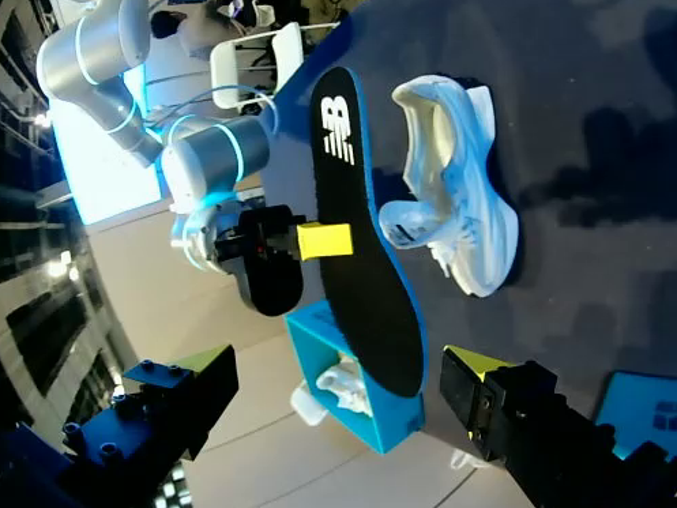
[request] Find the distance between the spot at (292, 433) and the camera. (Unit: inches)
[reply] ~81.5 inches
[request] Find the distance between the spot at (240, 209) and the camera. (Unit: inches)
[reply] ~13.5 inches
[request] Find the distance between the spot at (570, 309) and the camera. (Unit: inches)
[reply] ~10.9 inches
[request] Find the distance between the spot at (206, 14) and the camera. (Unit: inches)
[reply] ~51.8 inches
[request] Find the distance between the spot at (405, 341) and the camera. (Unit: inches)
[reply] ~7.5 inches
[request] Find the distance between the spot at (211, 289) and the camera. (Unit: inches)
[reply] ~92.9 inches
